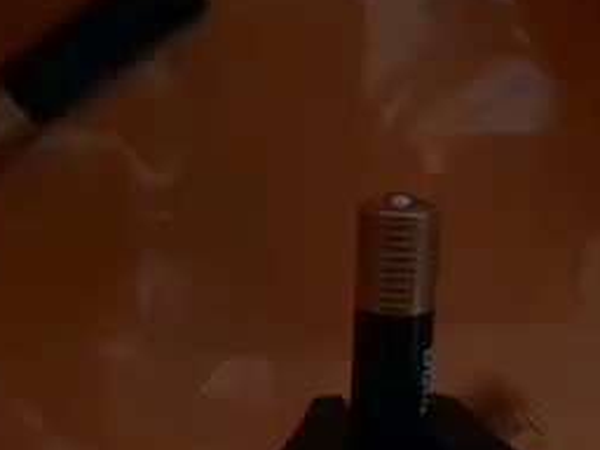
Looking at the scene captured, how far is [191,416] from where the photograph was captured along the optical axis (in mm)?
133

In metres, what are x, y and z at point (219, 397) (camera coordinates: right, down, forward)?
(-0.014, 0.031, 0.132)

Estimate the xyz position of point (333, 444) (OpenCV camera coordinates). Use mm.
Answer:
(4, 25, 86)

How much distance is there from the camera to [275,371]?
13.2 cm

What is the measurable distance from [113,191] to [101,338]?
0.025 metres

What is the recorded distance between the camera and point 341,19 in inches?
4.72

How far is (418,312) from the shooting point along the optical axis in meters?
0.093

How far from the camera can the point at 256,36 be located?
0.120m

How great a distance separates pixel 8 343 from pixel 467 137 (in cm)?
8.4

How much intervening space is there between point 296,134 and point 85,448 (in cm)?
6.6

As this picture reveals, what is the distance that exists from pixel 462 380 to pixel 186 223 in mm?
57

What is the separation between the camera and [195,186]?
0.408 ft

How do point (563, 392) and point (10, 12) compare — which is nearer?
point (10, 12)

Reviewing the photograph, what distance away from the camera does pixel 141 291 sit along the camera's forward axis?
0.127 m

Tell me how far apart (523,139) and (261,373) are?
60 mm

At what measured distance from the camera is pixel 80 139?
121mm

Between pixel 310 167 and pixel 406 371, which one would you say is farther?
pixel 310 167

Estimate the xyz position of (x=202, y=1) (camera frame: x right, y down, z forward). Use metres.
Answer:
(-0.014, -0.032, 0.115)

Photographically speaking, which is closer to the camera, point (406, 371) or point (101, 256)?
point (406, 371)

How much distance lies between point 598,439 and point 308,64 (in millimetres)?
88

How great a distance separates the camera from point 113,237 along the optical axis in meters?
0.125
